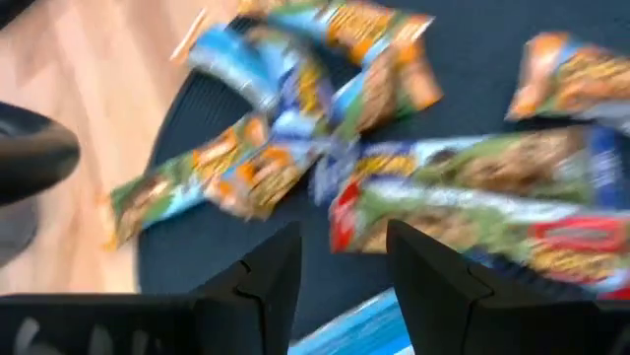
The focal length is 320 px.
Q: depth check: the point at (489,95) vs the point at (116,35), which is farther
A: point at (116,35)
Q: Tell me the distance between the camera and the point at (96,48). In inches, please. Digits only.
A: 12
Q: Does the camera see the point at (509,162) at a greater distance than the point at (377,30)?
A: nope
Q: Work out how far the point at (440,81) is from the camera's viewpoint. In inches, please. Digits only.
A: 7
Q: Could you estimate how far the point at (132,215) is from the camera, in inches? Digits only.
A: 9
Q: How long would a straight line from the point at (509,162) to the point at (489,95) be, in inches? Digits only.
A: 2
